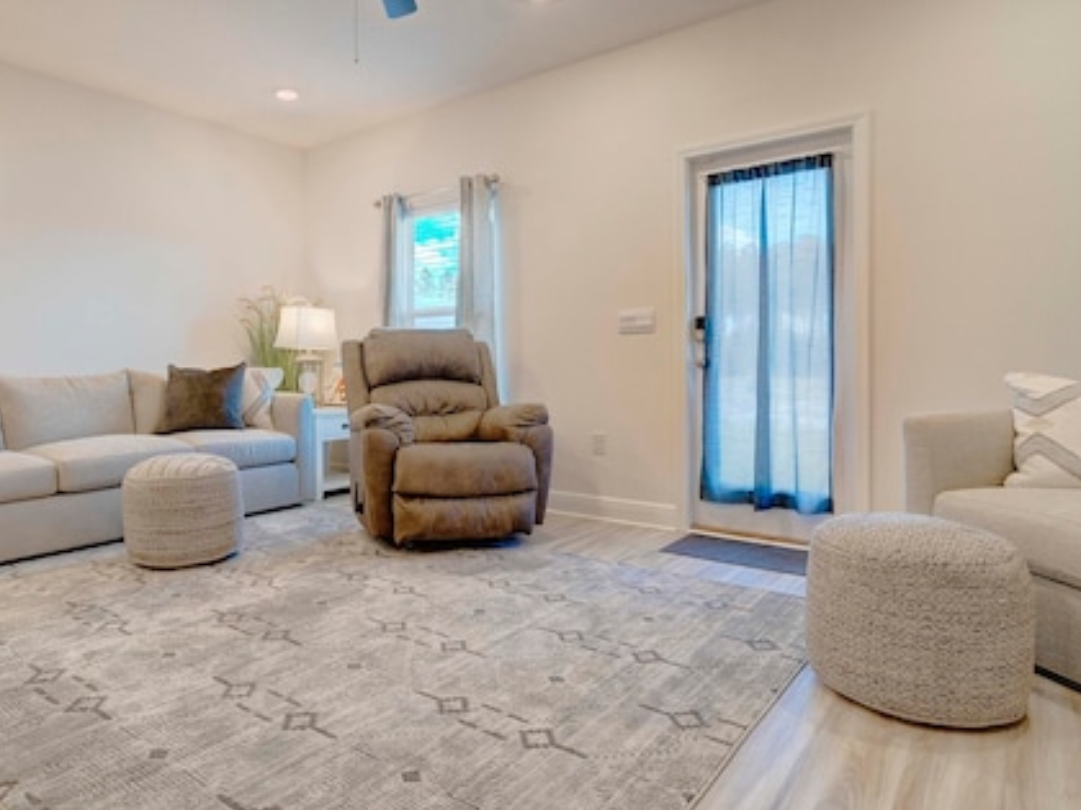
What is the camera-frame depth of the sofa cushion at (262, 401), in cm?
433.4
